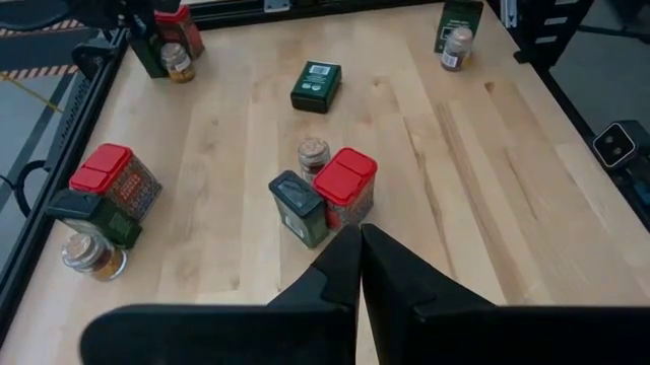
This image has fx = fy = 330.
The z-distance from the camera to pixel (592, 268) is 13.8 inches.
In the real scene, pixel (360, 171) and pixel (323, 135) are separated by 6.2 inches, point to point.
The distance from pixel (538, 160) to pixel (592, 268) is 5.8 inches.
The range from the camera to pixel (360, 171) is 13.5 inches.
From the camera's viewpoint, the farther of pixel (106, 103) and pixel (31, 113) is pixel (31, 113).
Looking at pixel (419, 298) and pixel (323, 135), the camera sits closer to pixel (419, 298).
